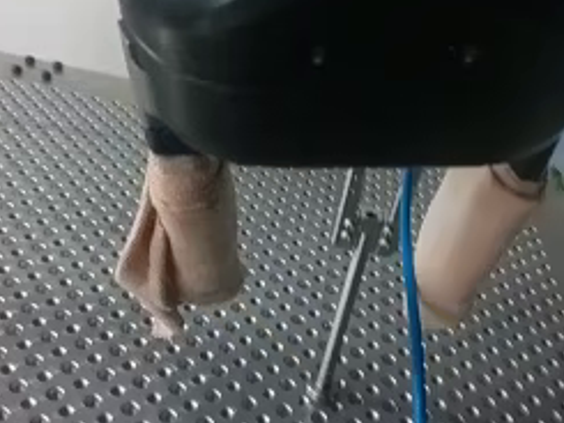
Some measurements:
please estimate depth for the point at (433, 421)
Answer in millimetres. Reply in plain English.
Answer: From the lens, the point at (433, 421) is about 398 mm away.
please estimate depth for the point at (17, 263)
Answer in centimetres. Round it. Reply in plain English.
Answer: The z-distance from the camera to the point at (17, 263) is 46 cm.
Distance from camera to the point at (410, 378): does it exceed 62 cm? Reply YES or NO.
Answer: NO
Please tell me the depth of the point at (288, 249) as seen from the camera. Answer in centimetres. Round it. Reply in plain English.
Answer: Relative to the camera, the point at (288, 249) sits at a depth of 53 cm.
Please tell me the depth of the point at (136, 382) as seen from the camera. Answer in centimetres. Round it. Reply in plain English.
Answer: The depth of the point at (136, 382) is 39 cm.
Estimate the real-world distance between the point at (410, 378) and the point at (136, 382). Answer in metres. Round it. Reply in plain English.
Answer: The distance of the point at (410, 378) from the point at (136, 382) is about 0.16 m.
